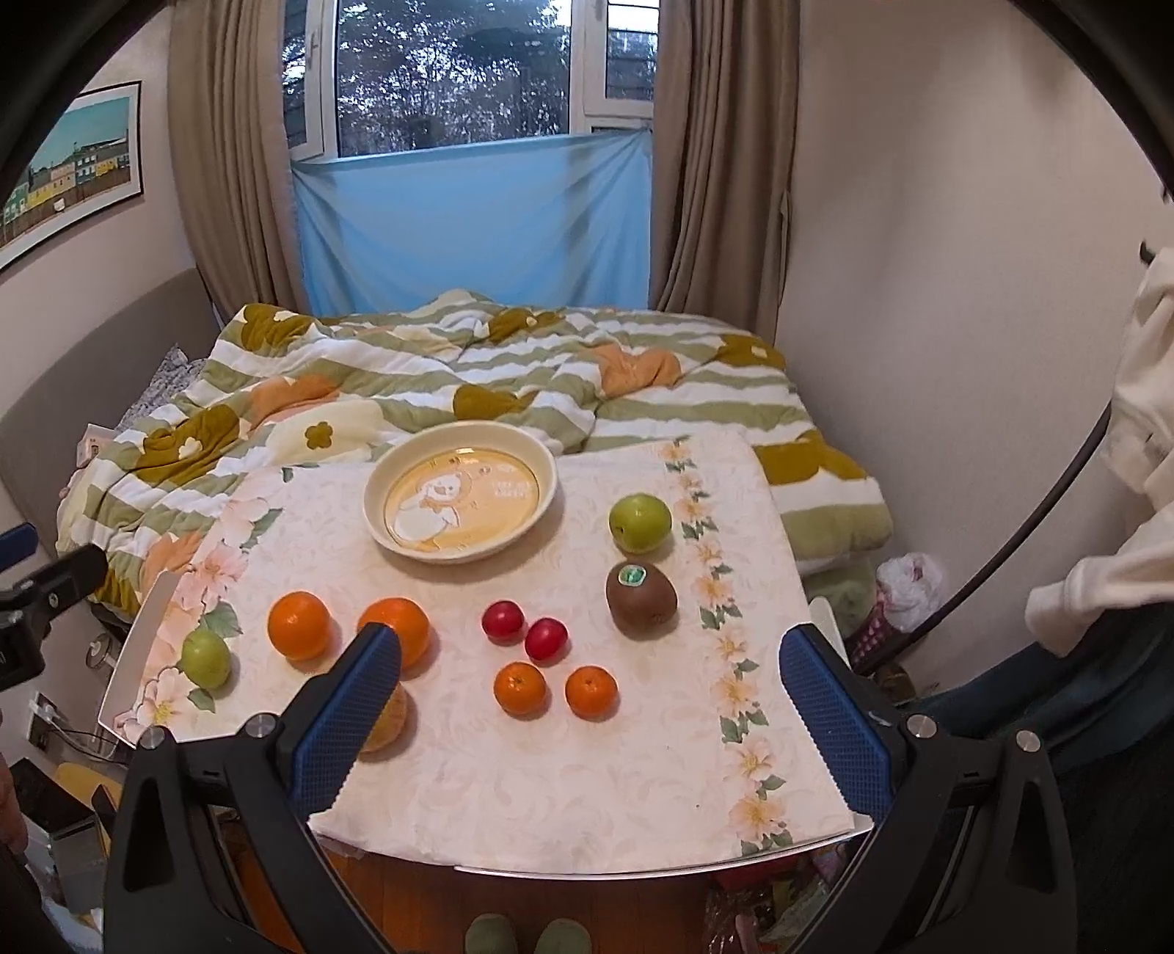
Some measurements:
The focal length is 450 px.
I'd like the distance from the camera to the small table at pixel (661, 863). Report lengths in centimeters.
21.5 cm, roughly.
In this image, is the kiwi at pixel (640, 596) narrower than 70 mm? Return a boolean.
True
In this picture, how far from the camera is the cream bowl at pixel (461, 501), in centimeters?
I'd estimate 44.9 cm.
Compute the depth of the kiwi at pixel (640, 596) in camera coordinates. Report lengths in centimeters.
I'd say 33.2 cm.
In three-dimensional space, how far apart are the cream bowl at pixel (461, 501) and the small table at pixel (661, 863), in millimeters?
I'd say 372 mm.
